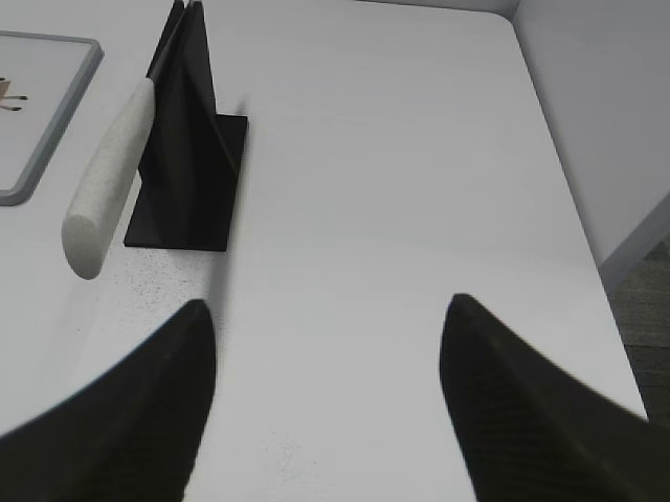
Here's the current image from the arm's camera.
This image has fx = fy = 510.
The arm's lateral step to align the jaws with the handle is eleven centimetres left.
